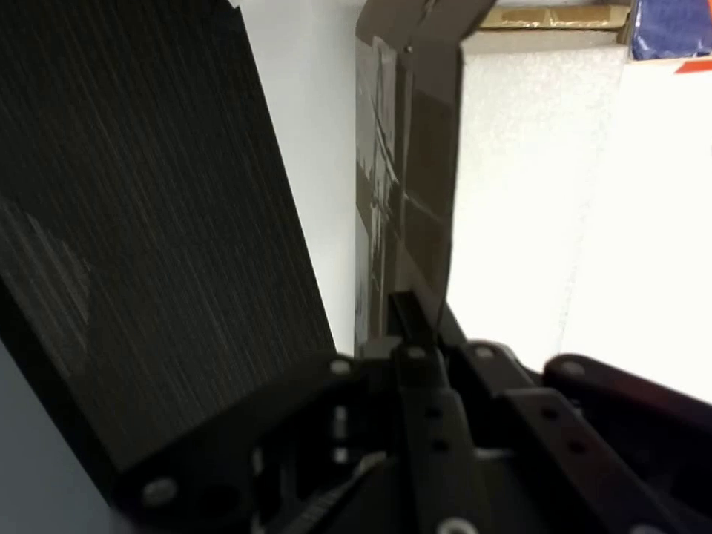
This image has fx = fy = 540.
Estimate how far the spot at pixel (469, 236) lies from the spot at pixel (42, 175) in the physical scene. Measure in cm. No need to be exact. 127 cm
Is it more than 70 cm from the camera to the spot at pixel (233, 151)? Yes
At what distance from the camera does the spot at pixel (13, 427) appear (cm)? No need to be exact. 134 cm
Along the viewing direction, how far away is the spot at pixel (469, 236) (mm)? 333 mm
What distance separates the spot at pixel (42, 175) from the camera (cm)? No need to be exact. 127 cm
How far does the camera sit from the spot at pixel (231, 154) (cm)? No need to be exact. 121 cm
